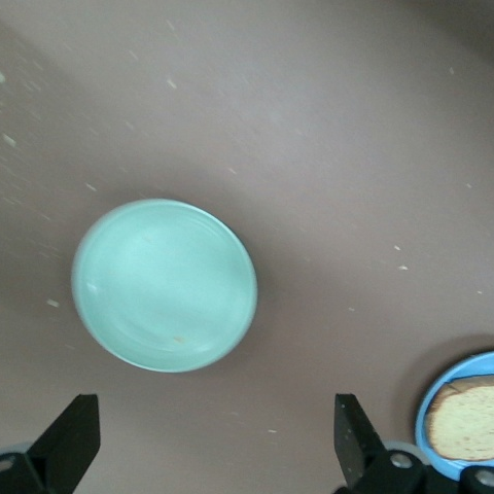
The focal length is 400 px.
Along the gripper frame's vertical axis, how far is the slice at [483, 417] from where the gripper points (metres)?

Down: 0.162m

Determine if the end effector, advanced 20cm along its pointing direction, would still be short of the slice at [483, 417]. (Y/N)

Y

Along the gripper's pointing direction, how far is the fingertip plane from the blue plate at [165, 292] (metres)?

~0.295m

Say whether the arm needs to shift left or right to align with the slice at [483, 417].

Right

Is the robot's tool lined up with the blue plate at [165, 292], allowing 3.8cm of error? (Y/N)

N

